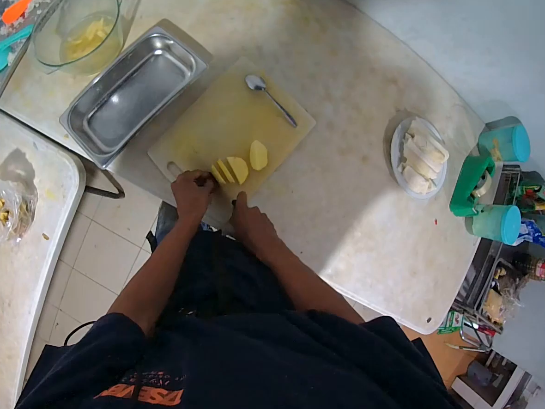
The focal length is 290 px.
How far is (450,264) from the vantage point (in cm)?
80.4

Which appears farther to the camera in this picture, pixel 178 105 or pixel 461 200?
pixel 461 200

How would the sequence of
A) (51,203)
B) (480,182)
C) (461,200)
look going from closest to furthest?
(51,203), (480,182), (461,200)

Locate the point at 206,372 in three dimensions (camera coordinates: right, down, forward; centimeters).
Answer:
(-7.2, 21.1, 30.4)

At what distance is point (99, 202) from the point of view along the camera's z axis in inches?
49.76

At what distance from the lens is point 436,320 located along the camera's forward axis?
2.638 ft

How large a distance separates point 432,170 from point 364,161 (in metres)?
0.221

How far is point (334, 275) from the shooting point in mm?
711

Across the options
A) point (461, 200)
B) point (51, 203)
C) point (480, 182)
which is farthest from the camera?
point (461, 200)

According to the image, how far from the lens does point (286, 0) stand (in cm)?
64.7

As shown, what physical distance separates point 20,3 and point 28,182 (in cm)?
60.0

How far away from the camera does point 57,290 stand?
1.196 meters

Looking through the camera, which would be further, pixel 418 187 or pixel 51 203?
pixel 418 187

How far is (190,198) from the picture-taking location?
52.0 centimetres

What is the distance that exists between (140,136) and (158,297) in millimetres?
394

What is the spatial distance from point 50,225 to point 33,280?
179 millimetres

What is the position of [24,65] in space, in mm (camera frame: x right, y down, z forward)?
(-663, -405, 493)

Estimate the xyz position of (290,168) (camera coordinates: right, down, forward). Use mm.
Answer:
(43, -85, 675)

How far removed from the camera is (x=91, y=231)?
1.254 meters

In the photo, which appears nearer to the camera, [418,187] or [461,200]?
[418,187]

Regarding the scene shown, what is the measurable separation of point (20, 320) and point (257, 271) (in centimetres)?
73.5

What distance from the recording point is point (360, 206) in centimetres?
72.0

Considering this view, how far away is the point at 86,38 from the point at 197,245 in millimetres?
588
